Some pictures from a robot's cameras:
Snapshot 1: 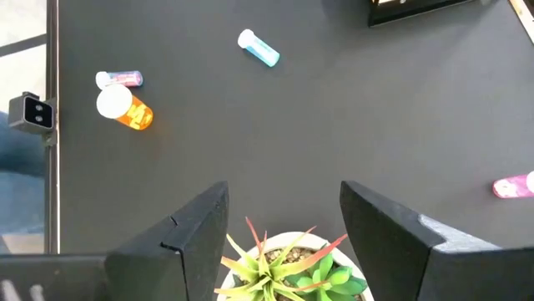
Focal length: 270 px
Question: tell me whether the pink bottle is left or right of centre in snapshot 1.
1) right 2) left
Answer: 1)

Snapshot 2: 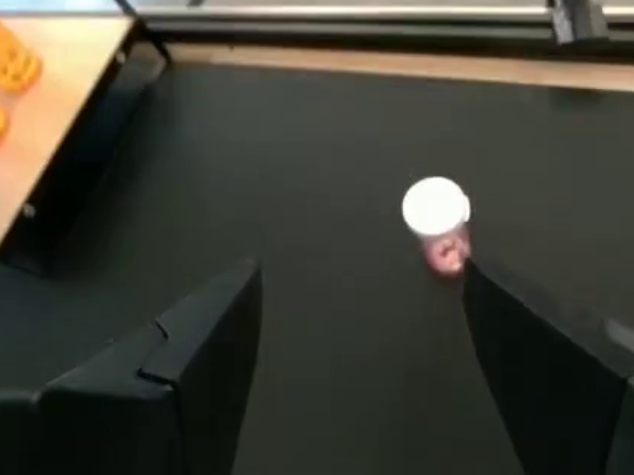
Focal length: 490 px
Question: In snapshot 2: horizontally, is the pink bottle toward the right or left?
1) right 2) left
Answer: 1)

